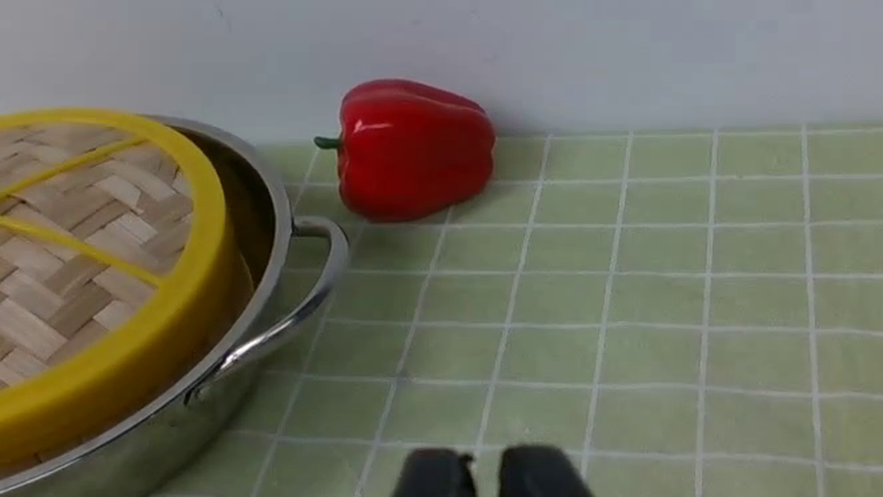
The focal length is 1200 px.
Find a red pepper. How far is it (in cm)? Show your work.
Location: (412, 143)
Edge pixels: (338, 174), (483, 111)
Span in the image = sqrt((483 - 338)**2 + (174 - 111)**2) = 158 px
Real span ~ 8.9 cm
Depth = focal length * real span / span in the image = 1200 * 8.9 / 158 = 67.6 cm
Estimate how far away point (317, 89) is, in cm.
74.0
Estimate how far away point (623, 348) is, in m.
0.574
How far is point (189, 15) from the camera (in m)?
0.720
